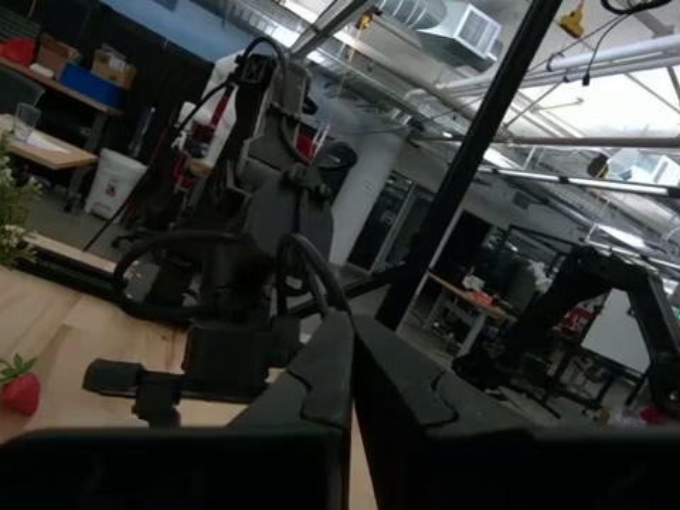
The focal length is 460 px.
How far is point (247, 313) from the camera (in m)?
0.332
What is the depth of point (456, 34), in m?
3.575
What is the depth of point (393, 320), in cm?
79.7
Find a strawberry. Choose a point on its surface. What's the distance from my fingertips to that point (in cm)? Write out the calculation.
Where the fingertips would meet: at (351, 339), depth ~ 11.0 cm
Strawberry: at (20, 387), depth ~ 39.8 cm
Forward = object depth - fingertip depth = 39.8 - 11.0 = 28.8 cm
Right of the fingertips ~ -26.3 cm
Down from the fingertips ~ 9.3 cm
Total distance = sqrt(forward**2 + right**2 + down**2) = sqrt(28.8**2 + (-26.3)**2 + 9.3**2) = 40.1 cm
